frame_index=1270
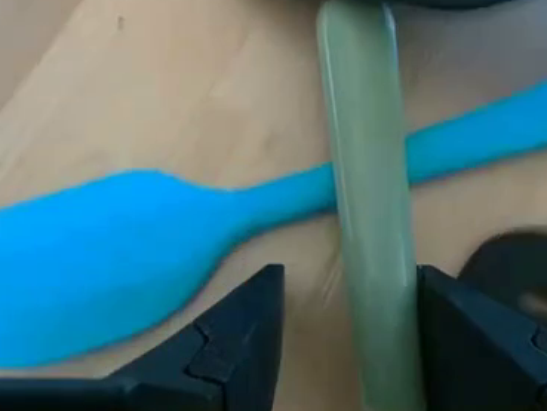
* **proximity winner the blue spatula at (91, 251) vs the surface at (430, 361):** The surface at (430, 361)
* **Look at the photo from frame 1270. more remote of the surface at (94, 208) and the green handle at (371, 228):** The surface at (94, 208)
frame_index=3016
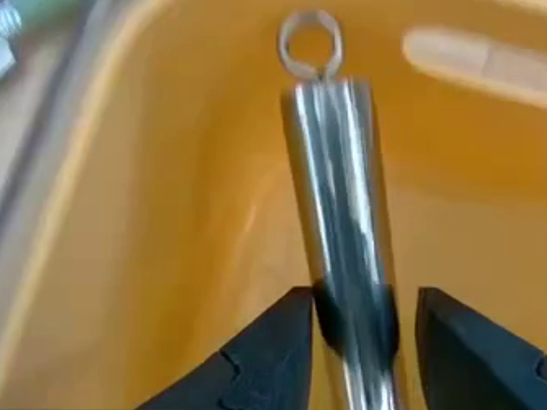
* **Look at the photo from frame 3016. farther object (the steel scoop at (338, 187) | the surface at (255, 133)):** The surface at (255, 133)
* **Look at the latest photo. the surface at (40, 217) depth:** 6.9 inches
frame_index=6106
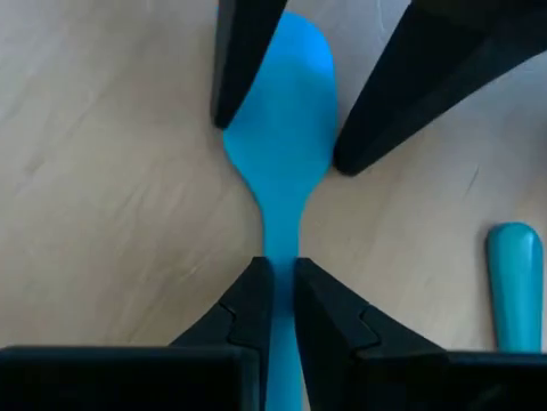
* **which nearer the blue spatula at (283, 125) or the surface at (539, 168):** The blue spatula at (283, 125)
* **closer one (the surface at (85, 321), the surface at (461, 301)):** The surface at (85, 321)
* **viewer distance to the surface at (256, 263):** 3.9 inches
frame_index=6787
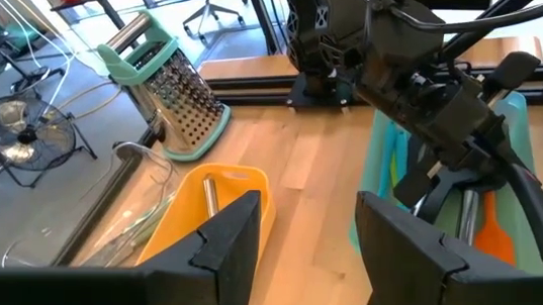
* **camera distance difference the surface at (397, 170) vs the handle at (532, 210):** 8.3 inches
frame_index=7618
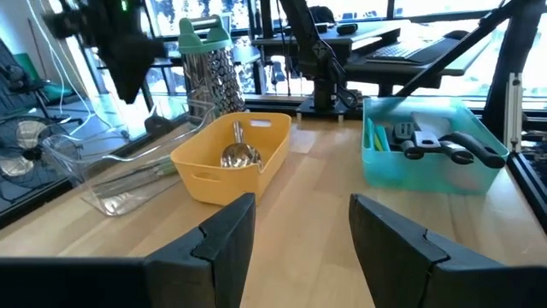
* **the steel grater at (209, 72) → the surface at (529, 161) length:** 24.5 inches
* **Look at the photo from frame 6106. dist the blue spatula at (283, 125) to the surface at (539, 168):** 4.1 inches
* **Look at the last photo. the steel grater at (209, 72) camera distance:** 24.2 inches
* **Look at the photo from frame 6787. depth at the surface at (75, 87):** 132.2 inches
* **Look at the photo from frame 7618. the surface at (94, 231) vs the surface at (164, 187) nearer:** The surface at (94, 231)
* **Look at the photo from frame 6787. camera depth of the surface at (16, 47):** 153.5 inches
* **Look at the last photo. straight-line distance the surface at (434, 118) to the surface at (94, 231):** 24.7 inches
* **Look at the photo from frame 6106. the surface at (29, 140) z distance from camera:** 3.6 inches
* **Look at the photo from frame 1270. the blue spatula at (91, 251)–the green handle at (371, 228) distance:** 2.6 inches
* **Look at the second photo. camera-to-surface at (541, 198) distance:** 6.1 inches
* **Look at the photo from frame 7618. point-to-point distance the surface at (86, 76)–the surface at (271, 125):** 191.1 inches
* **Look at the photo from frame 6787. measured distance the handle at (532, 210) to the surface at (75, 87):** 152.8 inches
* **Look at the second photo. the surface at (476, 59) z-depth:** 6.5 inches
